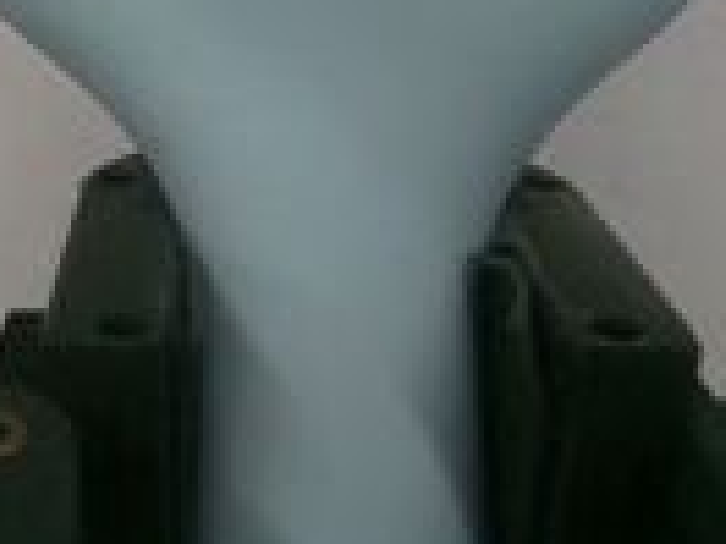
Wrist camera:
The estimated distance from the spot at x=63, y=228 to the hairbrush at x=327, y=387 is 10.8 centimeters.
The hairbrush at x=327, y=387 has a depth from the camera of 7.8 centimeters.
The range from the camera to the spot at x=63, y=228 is 17.7 centimeters.
